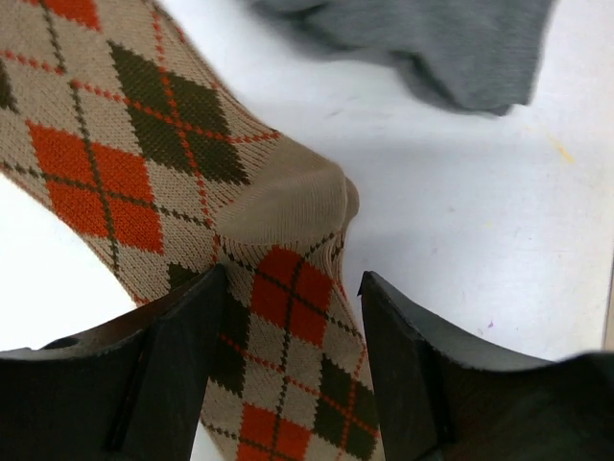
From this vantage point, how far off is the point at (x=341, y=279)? Depth: 6.4 inches.
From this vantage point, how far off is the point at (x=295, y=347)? Depth: 6.2 inches.
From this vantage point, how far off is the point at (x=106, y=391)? Depth: 2.6 inches.
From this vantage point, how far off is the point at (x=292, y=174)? Depth: 5.8 inches.
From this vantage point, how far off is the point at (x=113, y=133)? Depth: 5.2 inches.
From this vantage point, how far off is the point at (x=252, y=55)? Depth: 5.7 inches.
